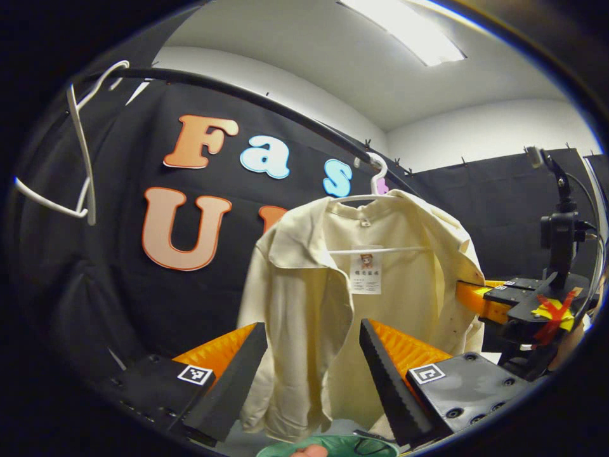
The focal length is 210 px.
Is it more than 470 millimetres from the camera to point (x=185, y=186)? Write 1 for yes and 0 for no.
1
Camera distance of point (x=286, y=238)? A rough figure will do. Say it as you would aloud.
Two hundred eighty-seven millimetres.
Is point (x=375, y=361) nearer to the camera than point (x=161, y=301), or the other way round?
Point (x=375, y=361).
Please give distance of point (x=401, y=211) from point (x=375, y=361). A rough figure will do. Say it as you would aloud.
Two hundred sixty-nine millimetres.
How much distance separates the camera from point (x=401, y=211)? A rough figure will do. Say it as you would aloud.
Three hundred millimetres.
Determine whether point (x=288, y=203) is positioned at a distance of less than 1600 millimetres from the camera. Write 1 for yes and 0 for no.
1
